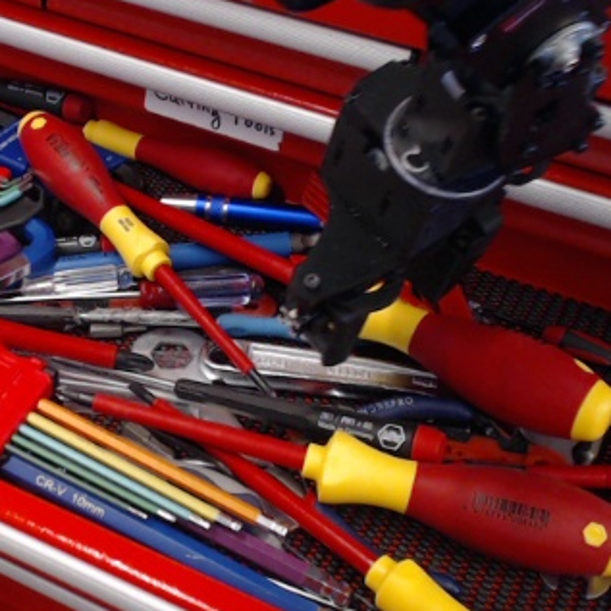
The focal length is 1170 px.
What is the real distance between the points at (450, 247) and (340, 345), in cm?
6.3
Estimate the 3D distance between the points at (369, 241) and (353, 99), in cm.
5.0
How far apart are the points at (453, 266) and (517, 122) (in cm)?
13.3
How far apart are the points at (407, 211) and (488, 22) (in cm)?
10.7
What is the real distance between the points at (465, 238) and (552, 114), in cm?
10.4
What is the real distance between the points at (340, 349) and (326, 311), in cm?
2.5
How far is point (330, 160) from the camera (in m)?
0.40
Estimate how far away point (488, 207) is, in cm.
42.3
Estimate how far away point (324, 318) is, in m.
0.40
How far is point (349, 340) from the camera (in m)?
0.42
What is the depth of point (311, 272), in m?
0.39
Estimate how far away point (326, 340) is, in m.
0.41
